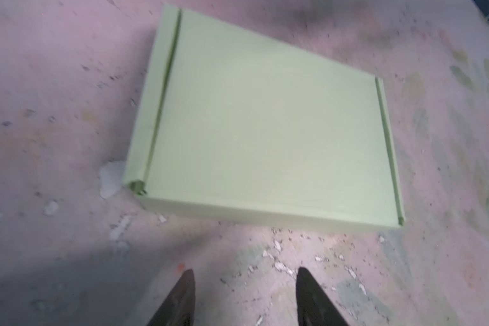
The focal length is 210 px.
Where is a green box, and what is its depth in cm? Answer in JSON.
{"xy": [263, 124], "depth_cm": 11.8}
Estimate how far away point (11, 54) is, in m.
0.13
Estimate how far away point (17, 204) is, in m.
0.11
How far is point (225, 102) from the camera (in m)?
0.12
